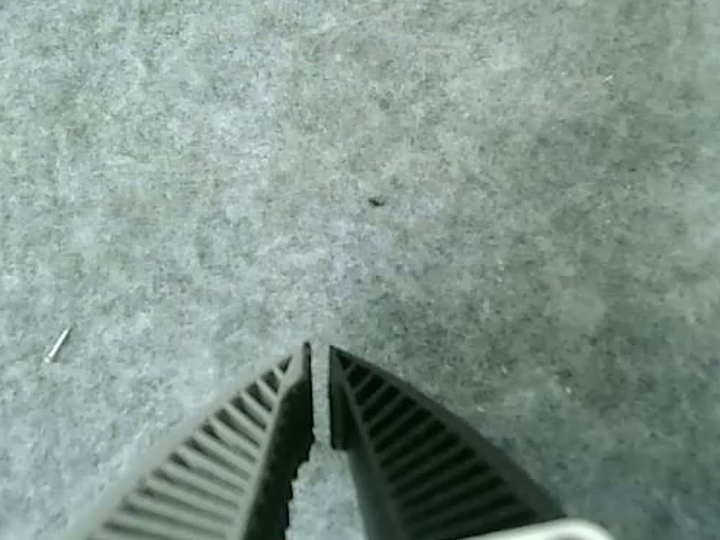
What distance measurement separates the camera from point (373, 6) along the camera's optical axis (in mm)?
173

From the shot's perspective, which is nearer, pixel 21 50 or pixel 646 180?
pixel 646 180

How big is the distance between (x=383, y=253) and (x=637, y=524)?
8.0cm

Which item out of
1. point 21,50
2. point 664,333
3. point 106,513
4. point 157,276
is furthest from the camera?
point 21,50

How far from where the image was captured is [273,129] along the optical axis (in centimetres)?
17.1

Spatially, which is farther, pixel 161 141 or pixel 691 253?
pixel 161 141

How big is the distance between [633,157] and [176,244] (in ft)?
0.375

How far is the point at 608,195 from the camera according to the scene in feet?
0.492

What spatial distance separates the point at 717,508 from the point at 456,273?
0.072 metres

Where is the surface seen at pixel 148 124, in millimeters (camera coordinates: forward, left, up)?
(179, 57, 40)

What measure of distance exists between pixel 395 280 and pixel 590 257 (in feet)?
0.148

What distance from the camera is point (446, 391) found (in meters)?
0.148

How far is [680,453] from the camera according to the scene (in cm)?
13.6

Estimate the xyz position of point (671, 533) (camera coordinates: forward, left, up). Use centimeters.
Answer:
(13.3, -6.4, -5.4)

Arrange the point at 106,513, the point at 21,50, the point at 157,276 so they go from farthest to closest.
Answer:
the point at 21,50 → the point at 157,276 → the point at 106,513

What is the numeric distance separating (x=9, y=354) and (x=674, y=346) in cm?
16.1

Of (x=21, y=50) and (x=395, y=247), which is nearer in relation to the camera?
(x=395, y=247)

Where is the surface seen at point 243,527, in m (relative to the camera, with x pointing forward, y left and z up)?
(0.082, 0.014, -0.032)

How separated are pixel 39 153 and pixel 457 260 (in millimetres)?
119

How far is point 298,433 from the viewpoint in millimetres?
111

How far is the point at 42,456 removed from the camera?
6.47 inches

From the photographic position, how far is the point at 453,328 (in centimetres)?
15.1

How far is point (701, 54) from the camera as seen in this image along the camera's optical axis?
0.500ft
